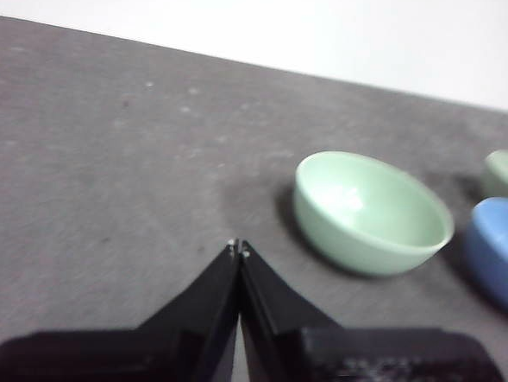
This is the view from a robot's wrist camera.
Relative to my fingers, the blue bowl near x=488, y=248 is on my right.
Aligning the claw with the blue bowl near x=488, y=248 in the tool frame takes 0.213 m to the right and 0.106 m down.
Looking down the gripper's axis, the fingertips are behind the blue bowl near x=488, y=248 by 0.189 m.
